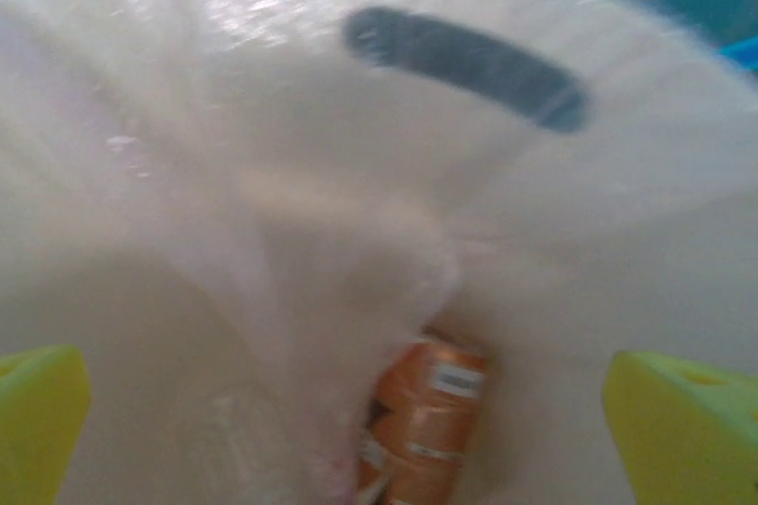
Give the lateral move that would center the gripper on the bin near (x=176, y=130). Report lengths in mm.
From here, 67 mm left.
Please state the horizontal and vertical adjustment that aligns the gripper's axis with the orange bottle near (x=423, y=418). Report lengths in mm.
It's 42 mm right and 160 mm down.
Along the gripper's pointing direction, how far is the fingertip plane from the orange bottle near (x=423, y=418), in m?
0.119 m.
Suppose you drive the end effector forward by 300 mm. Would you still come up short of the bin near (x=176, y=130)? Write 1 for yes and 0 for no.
0
